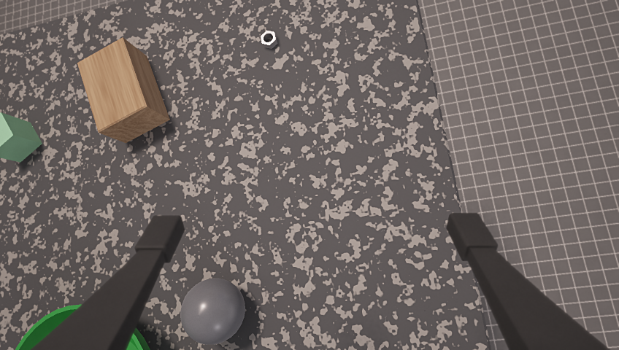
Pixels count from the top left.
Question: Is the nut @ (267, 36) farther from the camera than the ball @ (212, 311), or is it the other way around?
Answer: the nut

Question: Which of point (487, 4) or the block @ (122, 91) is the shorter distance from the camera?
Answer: the block @ (122, 91)

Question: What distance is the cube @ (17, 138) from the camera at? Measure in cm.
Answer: 33.6 centimeters

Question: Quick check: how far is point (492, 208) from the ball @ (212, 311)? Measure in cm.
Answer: 98.2 centimeters

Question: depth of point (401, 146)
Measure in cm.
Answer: 28.9 centimeters

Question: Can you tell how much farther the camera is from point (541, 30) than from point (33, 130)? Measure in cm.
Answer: 73.8 centimeters

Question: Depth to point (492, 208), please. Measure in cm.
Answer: 103.8 centimeters

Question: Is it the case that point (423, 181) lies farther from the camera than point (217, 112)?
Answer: nope

